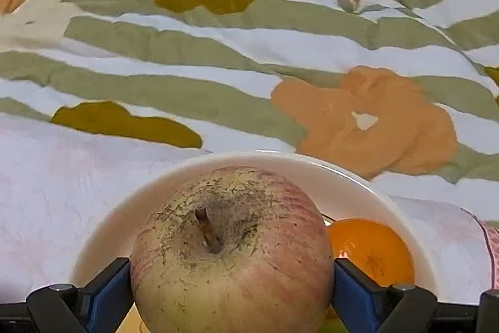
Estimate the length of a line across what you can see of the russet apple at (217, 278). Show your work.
True span: about 6.0 cm
Opposite edges: (140, 315), (325, 229)
Span in pixels = sqrt((325 - 140)^2 + (315 - 229)^2) = 204 px
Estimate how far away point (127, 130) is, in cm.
60.0
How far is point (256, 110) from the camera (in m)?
0.61
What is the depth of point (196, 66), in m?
0.69
